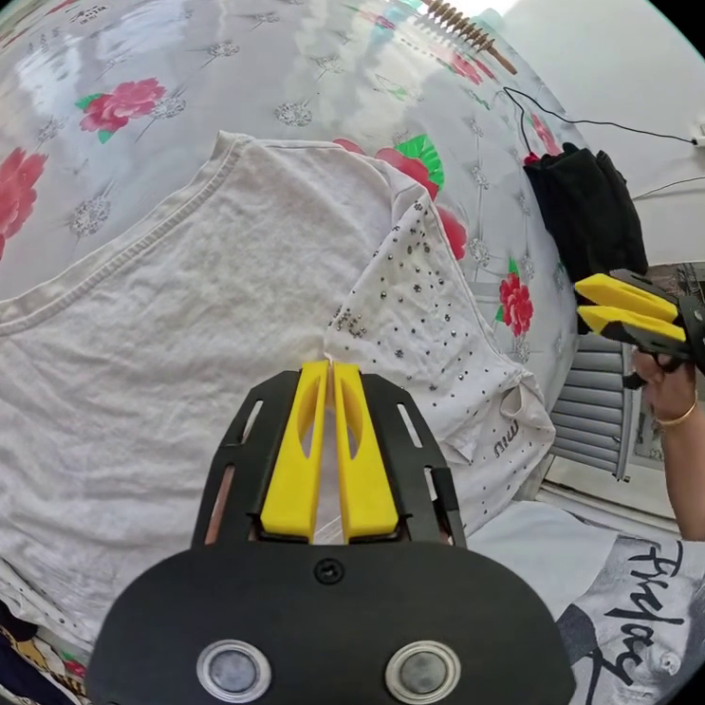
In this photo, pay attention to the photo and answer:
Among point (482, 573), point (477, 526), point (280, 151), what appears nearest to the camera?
point (482, 573)

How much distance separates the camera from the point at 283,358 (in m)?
0.21

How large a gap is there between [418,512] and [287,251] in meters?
0.21

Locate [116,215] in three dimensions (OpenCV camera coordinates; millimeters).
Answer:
(-196, -119, 152)

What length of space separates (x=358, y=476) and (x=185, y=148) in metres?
0.30

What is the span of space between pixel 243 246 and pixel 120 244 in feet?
0.35

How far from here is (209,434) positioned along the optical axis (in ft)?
0.59

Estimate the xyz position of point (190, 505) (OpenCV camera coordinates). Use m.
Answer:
(-0.131, 0.124, 0.169)

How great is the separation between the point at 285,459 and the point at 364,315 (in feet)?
0.55

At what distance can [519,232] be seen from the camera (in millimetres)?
396

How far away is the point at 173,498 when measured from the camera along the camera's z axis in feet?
0.54

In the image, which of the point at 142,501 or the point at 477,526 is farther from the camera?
the point at 477,526

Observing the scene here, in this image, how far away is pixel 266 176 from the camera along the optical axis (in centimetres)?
19.8

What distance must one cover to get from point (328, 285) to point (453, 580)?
217mm

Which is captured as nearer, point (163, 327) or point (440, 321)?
point (163, 327)

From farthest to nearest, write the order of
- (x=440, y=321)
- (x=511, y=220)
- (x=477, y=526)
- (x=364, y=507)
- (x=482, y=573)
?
(x=511, y=220), (x=477, y=526), (x=440, y=321), (x=364, y=507), (x=482, y=573)

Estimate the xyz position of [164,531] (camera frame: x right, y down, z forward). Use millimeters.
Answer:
(-156, 150, 156)

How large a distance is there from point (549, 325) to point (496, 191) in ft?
0.85

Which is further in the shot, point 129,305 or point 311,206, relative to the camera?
point 311,206

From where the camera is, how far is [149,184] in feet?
0.54

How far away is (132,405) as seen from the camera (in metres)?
0.15

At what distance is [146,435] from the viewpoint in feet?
0.52

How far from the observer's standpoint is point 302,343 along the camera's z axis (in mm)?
216
